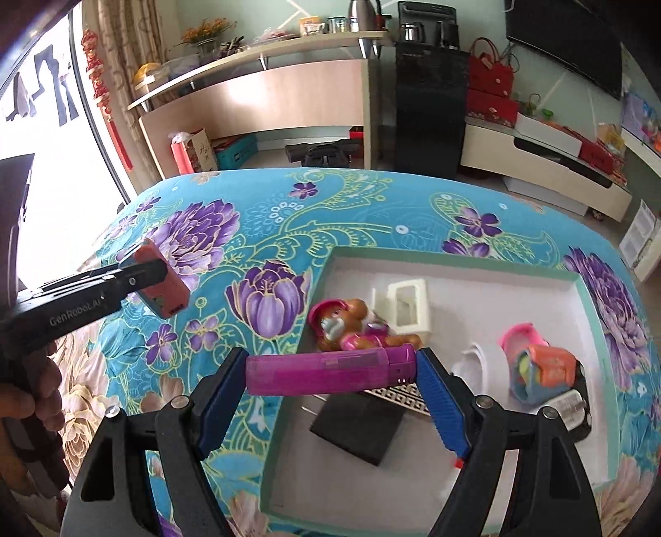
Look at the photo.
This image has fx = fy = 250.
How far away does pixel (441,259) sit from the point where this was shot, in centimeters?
It's roughly 22.4 centimeters from the lens.

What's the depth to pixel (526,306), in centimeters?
It's about 20.0 centimeters away.

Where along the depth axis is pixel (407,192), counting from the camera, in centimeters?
It's 32.8 centimeters away.

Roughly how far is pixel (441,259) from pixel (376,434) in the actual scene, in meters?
They're about 0.166 meters apart.

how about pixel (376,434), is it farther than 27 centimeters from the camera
no

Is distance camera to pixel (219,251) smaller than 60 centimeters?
yes

